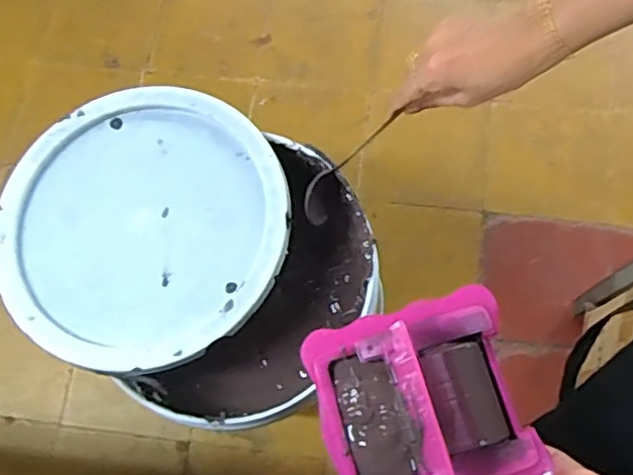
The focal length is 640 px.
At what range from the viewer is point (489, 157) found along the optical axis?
3.374 ft

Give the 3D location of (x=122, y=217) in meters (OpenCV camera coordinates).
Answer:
(-0.200, -0.020, 0.669)

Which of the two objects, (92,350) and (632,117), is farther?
(632,117)

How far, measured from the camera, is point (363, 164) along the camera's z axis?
103.9cm

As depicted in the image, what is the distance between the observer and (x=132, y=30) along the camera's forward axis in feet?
3.690

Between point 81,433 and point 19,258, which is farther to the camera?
point 81,433

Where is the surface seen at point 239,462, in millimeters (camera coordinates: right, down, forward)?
(-111, 326, 930)

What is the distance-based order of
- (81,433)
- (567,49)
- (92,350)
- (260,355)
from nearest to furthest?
(567,49) → (92,350) → (260,355) → (81,433)

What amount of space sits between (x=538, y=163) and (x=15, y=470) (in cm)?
91.9

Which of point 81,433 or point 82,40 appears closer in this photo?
point 81,433

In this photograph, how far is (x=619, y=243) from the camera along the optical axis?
3.117 ft

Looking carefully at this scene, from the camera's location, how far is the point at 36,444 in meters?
0.956

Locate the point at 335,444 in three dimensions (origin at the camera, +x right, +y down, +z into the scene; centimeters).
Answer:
(1.0, 10.7, 33.0)

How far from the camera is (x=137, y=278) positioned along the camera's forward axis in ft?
2.109

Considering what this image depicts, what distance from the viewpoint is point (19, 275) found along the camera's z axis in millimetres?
650

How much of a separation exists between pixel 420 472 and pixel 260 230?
0.360m

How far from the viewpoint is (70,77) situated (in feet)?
3.640

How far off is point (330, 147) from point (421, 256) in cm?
23.2

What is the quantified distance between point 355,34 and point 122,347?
0.716m

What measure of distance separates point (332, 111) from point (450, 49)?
58.6cm

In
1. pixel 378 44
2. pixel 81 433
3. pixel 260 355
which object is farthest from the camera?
pixel 378 44

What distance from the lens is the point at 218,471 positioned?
0.928 meters

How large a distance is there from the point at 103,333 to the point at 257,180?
8.31 inches
